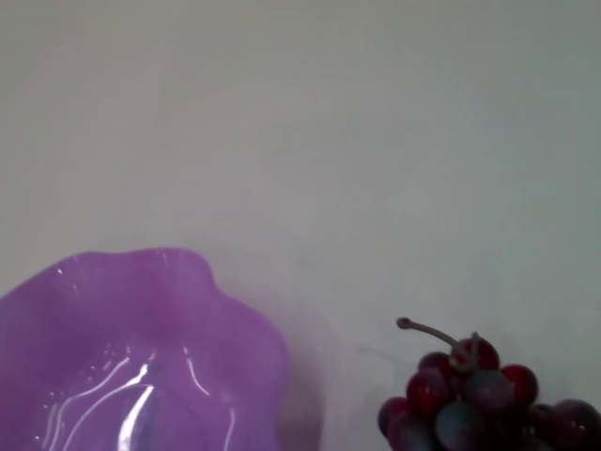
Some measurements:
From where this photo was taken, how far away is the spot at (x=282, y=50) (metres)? 0.455 m
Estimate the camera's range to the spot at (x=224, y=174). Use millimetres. 407 mm
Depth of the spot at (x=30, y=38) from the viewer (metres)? 0.574 m
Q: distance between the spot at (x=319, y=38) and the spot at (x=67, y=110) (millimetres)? 227 mm
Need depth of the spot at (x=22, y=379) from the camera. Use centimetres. 31.2 cm
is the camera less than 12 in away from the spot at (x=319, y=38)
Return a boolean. False
